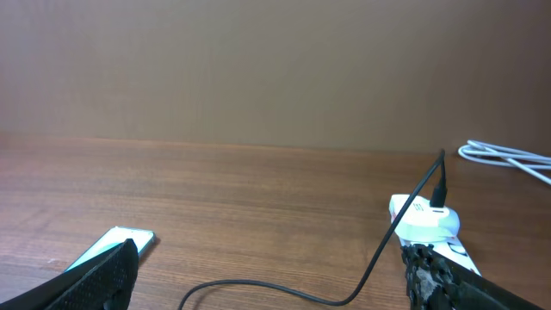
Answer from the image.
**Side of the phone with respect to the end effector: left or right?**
left

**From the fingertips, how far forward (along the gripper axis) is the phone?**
21.7 cm

